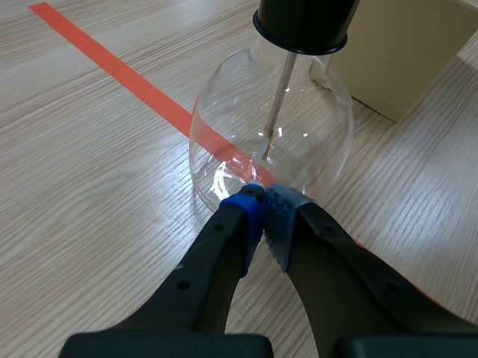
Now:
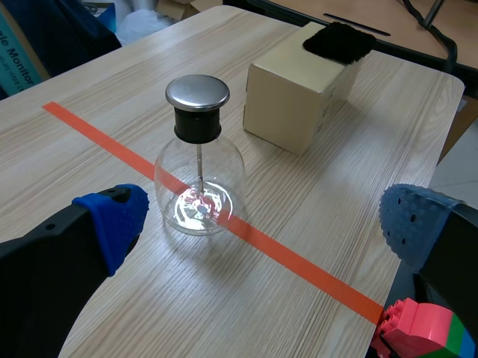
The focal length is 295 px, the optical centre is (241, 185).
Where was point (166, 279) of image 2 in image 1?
hidden
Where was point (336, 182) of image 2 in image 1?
[454, 169]
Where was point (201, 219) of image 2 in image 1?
hidden
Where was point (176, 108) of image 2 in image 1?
out of view
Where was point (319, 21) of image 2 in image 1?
out of view
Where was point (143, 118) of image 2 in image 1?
[170, 40]
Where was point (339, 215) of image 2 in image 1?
[464, 222]
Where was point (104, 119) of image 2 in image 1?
[116, 35]
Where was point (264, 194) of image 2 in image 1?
[348, 173]
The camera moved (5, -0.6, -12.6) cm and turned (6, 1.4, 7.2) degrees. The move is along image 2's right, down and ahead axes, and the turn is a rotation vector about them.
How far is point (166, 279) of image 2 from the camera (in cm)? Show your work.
In image 1: hidden, so can't triangulate
Estimated depth: about 28.5 cm
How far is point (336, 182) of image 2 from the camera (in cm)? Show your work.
In image 1: (454, 169)
Lens distortion: small
With the camera's turn undone = (454, 169) rotated by (-6, -1.4, -7.2) degrees = (441, 174)
Parallax in x = 441 - 336 = 105 px
Pixels from centre = 441 - 241 = 200 px
Depth = (focal length * move right - pixels from centre * move ahead) / parallax = (295 * 5 - 200 * (-12.6)) / 105 = (1475 - (-2520)) / 105 = 3995 / 105 = 38.0 cm
